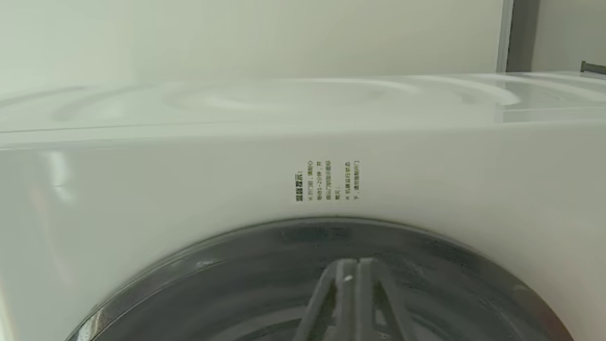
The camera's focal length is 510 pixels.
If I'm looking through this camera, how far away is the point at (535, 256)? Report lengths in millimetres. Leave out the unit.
393
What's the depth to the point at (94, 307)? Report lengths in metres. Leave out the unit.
0.401
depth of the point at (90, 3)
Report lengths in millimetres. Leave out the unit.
918
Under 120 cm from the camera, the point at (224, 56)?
Yep
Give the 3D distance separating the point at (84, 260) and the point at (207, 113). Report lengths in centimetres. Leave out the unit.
15.3
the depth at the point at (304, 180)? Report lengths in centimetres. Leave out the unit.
38.3
